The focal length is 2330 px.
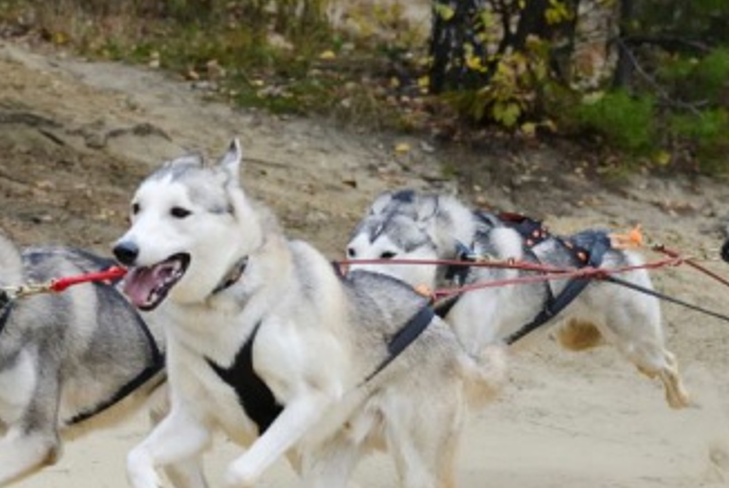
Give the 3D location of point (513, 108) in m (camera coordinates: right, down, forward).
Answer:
(0.87, -0.80, 13.67)

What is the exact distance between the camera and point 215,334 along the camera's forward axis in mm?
6211

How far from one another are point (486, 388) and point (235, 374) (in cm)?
98

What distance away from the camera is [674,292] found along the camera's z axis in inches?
471

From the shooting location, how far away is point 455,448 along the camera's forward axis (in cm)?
674

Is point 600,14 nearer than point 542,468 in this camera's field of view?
No

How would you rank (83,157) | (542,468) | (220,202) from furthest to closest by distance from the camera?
(83,157)
(542,468)
(220,202)

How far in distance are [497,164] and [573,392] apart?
334 cm

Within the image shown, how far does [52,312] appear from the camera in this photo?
21.8ft

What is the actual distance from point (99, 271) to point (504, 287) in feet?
7.01

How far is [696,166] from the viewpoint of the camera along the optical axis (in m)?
13.9

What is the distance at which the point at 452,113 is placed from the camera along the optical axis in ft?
46.2

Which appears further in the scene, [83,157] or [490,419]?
[83,157]

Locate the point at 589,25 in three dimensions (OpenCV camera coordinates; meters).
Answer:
(1.40, -1.36, 14.51)

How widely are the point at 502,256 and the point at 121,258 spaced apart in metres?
2.83

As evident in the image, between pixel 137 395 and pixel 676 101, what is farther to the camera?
pixel 676 101

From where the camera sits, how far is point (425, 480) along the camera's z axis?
6651 mm

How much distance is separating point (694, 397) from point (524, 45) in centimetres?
393

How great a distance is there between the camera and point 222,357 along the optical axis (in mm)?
6230

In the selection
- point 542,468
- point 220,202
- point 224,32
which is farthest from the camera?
point 224,32

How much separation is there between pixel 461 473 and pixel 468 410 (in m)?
1.91

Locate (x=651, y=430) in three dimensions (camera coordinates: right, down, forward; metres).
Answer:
(1.22, 0.79, 9.85)

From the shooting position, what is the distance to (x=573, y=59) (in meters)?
14.0
